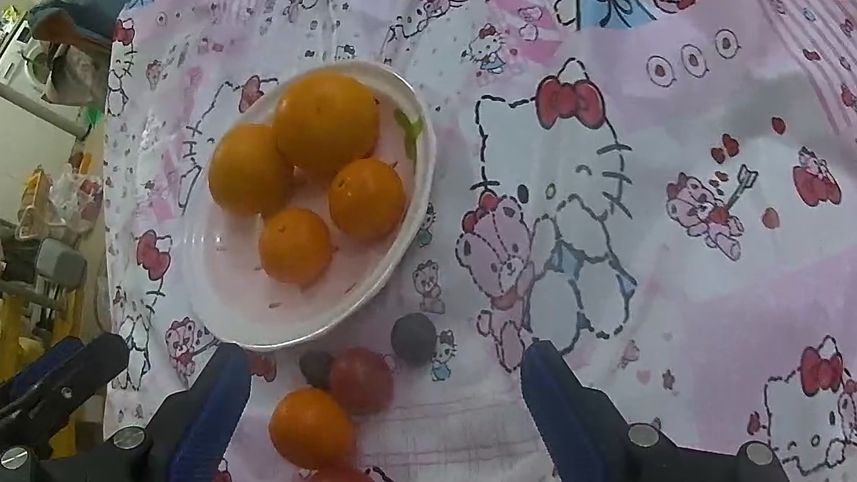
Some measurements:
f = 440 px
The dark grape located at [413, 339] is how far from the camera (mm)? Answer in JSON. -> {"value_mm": 211}
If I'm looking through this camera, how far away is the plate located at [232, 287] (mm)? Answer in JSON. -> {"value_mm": 281}
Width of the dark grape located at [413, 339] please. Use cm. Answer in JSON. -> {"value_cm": 2.3}
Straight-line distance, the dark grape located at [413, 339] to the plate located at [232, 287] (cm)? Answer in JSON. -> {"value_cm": 13.7}
